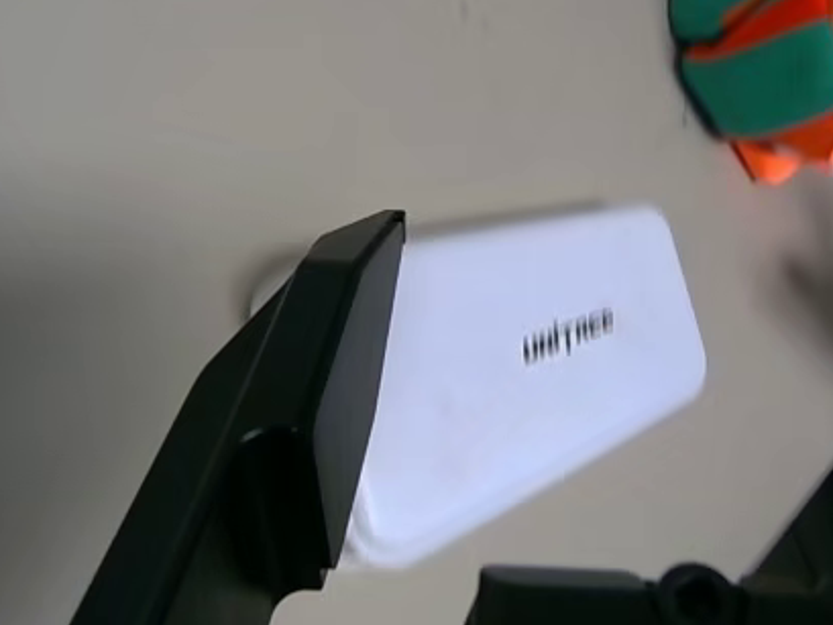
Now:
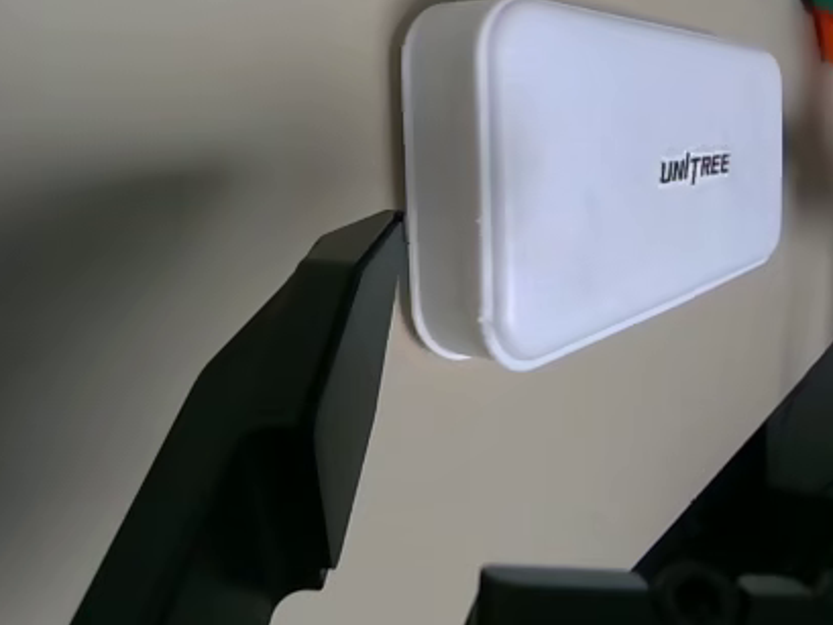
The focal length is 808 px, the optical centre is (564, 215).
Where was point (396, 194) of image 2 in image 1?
hidden
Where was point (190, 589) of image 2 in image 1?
on the gripper
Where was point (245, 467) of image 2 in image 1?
on the gripper
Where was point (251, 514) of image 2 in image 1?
on the gripper
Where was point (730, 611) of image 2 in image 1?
on the gripper
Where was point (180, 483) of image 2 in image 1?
on the gripper
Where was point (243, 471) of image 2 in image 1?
on the gripper
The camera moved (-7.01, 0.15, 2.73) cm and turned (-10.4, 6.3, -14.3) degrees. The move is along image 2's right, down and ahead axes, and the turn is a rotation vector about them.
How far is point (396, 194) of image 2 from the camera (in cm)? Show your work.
In image 1: hidden, so can't triangulate
Estimated depth ≈ 17.9 cm
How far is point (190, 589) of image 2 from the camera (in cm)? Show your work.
In image 1: it moves with the camera, so can't triangulate
Estimated depth ≈ 6.3 cm
